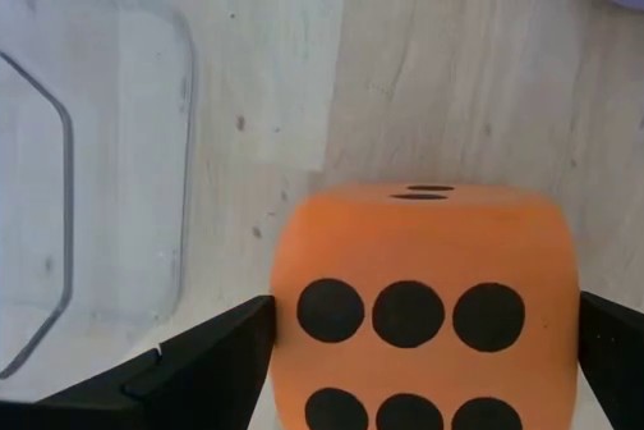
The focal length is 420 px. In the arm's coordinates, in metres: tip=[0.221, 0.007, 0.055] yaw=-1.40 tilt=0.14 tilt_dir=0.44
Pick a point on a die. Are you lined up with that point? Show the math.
Die: pixel (426, 277)
Spot straight below the gripper: (418, 306)
Gap right in the picture ~ 0.002 m
Gap up in the picture ~ 0.012 m
Picture right, in the arm's axes = (cos(yaw), sin(yaw)) = (cos(-1.40), sin(-1.40)) = (0.170, -0.985)
Picture up, in the arm's axes = (-sin(yaw), cos(yaw)) = (0.985, 0.170)
Move = gap right * picture right + gap up * picture up = 0.002 * (0.170, -0.985) + 0.012 * (0.985, 0.170) = (0.012, 0.000) m
Goal = tip + move = (0.221, 0.007) + (0.012, 0.000) = (0.233, 0.007) m
Distance to move = sqrt(0.012**2 + 0.000**2) = 0.012 m
Lined up (within 0.02 m)? 0.012 < 0.02, so yes
